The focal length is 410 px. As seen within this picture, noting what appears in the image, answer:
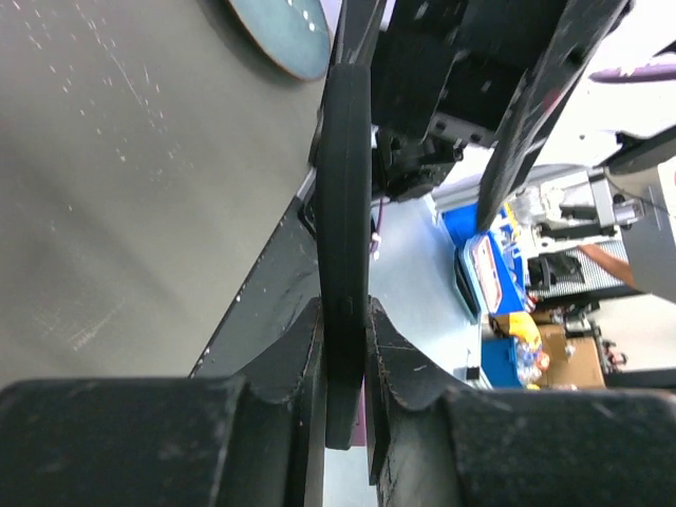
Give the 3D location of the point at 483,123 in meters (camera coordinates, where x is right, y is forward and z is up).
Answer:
(0.076, 0.222, 0.071)

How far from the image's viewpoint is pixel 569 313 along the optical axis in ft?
16.371

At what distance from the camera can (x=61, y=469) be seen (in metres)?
0.030

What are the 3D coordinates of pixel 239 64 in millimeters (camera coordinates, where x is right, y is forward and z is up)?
(-106, 418, 193)

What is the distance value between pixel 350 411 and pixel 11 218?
218mm

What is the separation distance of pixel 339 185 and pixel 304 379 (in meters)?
0.040

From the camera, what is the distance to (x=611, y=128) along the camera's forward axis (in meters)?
0.406

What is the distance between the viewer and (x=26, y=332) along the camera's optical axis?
0.215 m

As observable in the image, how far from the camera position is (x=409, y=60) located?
208 mm

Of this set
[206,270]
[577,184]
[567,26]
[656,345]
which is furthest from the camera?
[656,345]

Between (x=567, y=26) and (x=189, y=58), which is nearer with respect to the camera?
(x=567, y=26)

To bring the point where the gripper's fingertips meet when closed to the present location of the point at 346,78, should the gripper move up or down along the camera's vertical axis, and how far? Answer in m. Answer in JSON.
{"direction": "up", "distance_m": 0.064}

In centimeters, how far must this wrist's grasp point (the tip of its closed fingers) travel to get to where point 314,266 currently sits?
29.7

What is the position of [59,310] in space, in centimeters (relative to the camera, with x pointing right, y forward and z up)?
(-16.0, 23.0, -3.1)

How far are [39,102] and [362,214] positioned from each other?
0.837ft

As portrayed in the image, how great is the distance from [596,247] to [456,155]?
1.353 m

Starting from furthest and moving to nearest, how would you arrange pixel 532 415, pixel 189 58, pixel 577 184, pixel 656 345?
pixel 656 345
pixel 577 184
pixel 189 58
pixel 532 415

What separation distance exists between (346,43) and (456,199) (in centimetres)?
71.2

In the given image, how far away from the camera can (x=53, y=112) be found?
9.89 inches

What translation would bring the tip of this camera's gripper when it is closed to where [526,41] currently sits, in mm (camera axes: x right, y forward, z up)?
(84, 41, 118)

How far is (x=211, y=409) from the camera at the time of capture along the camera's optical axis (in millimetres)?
34

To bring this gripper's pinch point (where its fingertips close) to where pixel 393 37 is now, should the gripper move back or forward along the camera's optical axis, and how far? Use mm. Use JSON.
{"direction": "forward", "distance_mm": 57}

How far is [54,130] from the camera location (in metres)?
0.249

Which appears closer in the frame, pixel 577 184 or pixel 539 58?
pixel 539 58

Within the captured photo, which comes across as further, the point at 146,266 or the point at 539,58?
the point at 146,266

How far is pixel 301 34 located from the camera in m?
0.522

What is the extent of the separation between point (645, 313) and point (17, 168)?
225.22 inches
